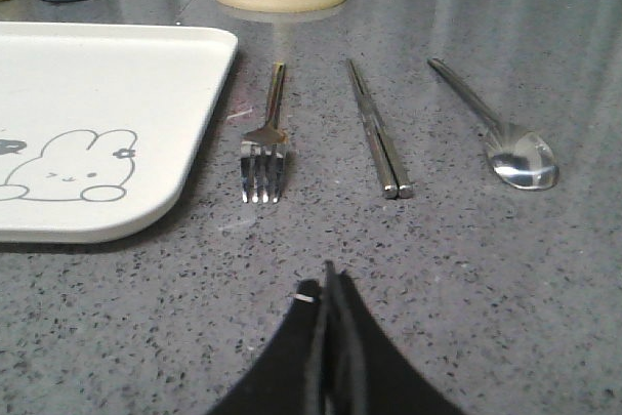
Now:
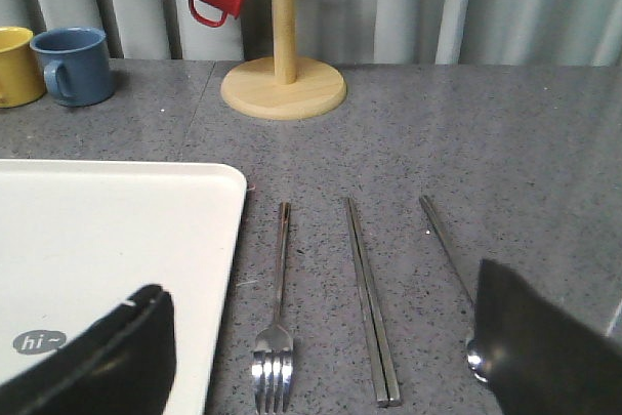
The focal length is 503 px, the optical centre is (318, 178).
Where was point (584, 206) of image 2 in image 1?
[608, 67]
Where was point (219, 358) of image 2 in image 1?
[202, 163]
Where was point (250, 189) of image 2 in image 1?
[242, 53]
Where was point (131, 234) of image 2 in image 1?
[109, 78]
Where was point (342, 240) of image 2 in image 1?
[343, 87]
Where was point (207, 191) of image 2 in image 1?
[195, 52]
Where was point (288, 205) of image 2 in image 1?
[283, 63]
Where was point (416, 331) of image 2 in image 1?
[428, 147]
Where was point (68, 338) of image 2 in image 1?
[28, 145]
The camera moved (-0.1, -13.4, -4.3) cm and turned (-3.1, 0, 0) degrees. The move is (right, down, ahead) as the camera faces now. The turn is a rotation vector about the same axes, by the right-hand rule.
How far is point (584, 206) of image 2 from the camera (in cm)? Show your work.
Match in image 1: (608, 67)
Lens distortion: small
Corrected for the turn = (608, 67) rotated by (3.1, 0, 0) degrees = (612, 38)
Shift in y = 38 − 206 = -168 px
Pixels from centre = 38 − 178 = -140 px
Depth = (focal length × move down − pixels from centre × move ahead) / shift = (503 × (-13.4) − (-140) × (-4.3)) / (-168) = (-6740.2 − 602) / (-168) = -7342.2 / (-168) = 43.7 cm
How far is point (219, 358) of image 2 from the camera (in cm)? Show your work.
Match in image 1: (202, 163)
Lens distortion: small
Corrected for the turn = (202, 163) rotated by (3.1, 0, 0) degrees = (202, 136)
Shift in y = 136 − 358 = -222 px
Pixels from centre = 136 − 178 = -42 px
Depth = (focal length × move down − pixels from centre × move ahead) / shift = (503 × (-13.4) − (-42) × (-4.3)) / (-222) = (-6740.2 − 180.6) / (-222) = -6920.8 / (-222) = 31.2 cm
